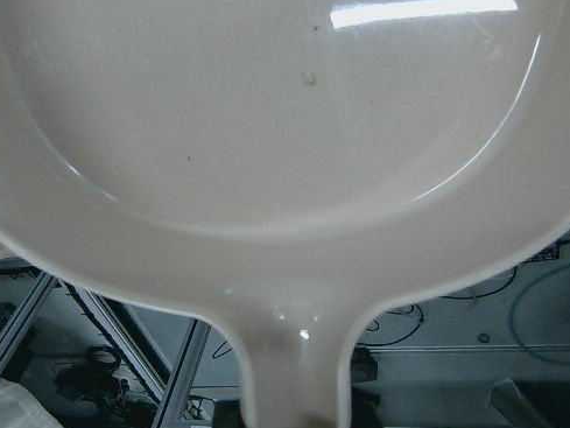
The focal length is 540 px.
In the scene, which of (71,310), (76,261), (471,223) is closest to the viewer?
(76,261)

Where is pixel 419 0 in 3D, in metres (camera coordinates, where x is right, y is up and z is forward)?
(0.047, 0.075, 0.197)

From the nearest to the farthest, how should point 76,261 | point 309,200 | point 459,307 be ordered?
point 76,261 < point 309,200 < point 459,307

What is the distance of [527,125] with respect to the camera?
199 mm

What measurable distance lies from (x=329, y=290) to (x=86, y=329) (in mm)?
2166

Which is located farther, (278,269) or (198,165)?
(198,165)

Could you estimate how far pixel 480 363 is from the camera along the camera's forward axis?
1825 mm

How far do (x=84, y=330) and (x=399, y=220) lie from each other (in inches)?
85.08

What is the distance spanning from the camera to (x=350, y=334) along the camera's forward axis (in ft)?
0.495

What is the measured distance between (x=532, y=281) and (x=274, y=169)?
4.983 ft

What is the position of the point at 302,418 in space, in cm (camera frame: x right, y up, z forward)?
(0.5, -5.3, 13.8)

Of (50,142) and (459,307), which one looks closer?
(50,142)

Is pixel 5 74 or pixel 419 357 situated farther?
pixel 419 357

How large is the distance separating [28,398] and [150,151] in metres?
1.719

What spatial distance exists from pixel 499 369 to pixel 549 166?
1838mm

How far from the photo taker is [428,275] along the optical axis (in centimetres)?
16.6

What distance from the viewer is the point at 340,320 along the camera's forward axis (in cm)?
15.4

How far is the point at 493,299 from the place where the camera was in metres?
1.617

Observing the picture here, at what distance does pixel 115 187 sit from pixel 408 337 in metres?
1.727

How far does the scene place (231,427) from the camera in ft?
0.452

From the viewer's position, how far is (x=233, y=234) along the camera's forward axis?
8.05 inches

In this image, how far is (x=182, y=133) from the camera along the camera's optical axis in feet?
0.673

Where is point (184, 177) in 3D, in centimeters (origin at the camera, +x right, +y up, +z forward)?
(-3.9, 1.4, 20.7)
